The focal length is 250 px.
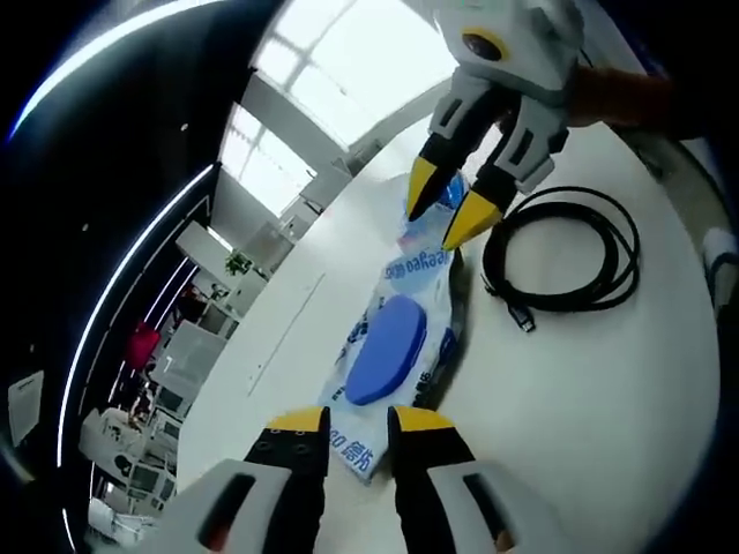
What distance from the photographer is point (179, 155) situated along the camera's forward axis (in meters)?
2.51

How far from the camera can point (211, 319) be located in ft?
7.53

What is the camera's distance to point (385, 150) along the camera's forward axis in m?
1.22

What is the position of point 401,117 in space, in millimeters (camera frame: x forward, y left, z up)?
(1866, -347, 1680)

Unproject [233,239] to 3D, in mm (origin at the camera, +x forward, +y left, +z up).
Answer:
(5710, 3466, 1435)

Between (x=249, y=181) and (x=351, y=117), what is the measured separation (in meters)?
2.74

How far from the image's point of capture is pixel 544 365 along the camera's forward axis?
0.12 metres

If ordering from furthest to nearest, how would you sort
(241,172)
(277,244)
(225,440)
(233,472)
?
(241,172) → (277,244) → (225,440) → (233,472)

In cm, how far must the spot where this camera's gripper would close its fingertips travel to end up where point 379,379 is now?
6.6

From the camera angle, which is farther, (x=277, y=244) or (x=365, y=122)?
(x=277, y=244)

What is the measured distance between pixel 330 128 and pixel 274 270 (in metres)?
1.80

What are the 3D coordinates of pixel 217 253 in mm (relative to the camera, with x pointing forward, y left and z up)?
(4997, 3486, 956)

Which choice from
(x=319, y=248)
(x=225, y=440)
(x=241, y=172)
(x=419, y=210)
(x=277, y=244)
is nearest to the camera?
(x=419, y=210)

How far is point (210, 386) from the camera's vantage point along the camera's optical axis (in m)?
0.68

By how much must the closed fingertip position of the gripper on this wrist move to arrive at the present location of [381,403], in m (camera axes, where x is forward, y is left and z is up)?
(0.052, -0.016, -0.035)

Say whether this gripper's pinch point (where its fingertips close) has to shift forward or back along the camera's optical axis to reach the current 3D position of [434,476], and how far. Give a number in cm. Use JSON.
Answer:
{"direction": "back", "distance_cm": 7.5}

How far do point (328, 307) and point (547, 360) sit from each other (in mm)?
324

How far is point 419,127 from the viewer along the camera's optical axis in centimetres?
108.5

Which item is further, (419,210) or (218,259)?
(218,259)

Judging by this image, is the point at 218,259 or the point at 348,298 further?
the point at 218,259

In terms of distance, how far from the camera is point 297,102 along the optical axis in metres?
2.13

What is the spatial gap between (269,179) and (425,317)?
14.202 ft

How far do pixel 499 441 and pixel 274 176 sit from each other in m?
4.29

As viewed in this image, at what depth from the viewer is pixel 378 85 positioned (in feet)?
5.55

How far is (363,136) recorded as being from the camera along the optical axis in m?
2.25

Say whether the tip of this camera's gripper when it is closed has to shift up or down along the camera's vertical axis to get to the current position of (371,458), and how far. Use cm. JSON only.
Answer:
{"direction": "down", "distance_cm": 6.1}

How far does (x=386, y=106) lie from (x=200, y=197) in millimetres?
4701
